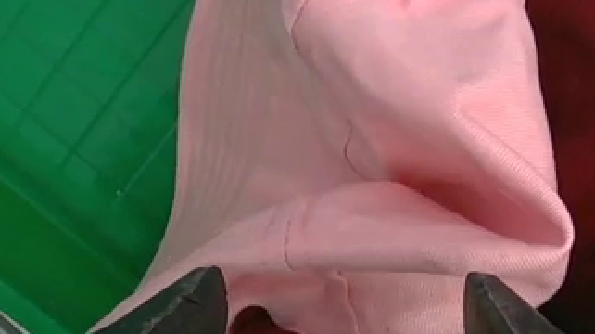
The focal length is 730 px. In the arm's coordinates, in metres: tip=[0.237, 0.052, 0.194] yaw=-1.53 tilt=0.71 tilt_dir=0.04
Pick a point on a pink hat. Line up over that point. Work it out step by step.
Pink hat: pixel (367, 164)
Spot straight below the gripper: (345, 264)
Gap right in the picture ~ 0.005 m
Gap up in the picture ~ 0.020 m
Picture right, in the arm's axes = (cos(yaw), sin(yaw)) = (cos(-1.53), sin(-1.53)) = (0.041, -0.999)
Picture up, in the arm's axes = (-sin(yaw), cos(yaw)) = (0.999, 0.041)
Move = gap right * picture right + gap up * picture up = 0.005 * (0.041, -0.999) + 0.020 * (0.999, 0.041) = (0.020, -0.004) m
Target = tip + move = (0.237, 0.052) + (0.020, -0.004) = (0.257, 0.048) m
Distance to move = sqrt(0.020**2 + (-0.004)**2) = 0.02040 m
Lined up already (within 0.02 m)? 0.02040 >= 0.02, so no
